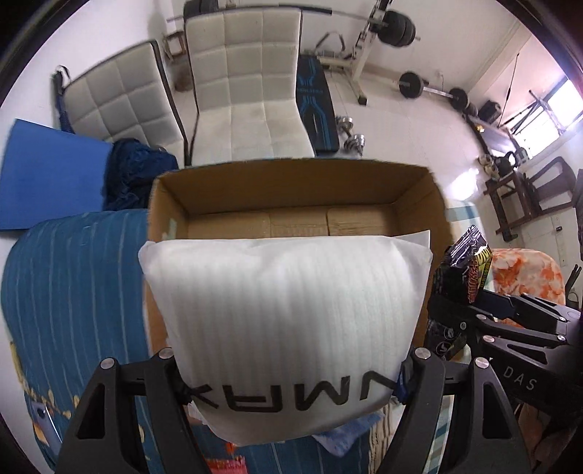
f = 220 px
In camera coordinates, the point at (272, 218) has a depth of 12.1 inches.
From where the picture was taken, the point at (151, 121) is about 21.8 inches away.
Depth comparison of the point at (265, 92) and the point at (391, 69): the farther is the point at (391, 69).
Relative to the camera, the point at (258, 92) sits at a depth of 28.1 inches.
The point at (417, 179) lies at roughly 10.4 inches from the camera.
From the viewpoint of this photo, the point at (409, 210) is 11.6 inches away.
The Euclidean distance from the point at (258, 92) to the point at (151, 121) measures 16.2 inches.
Between the point at (265, 92) and the point at (409, 210), the distance is 29.3 inches.
